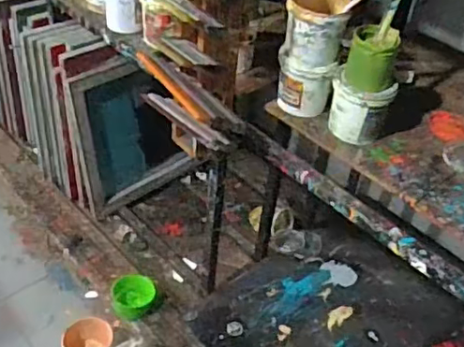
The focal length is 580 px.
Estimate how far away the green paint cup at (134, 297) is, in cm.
160.6
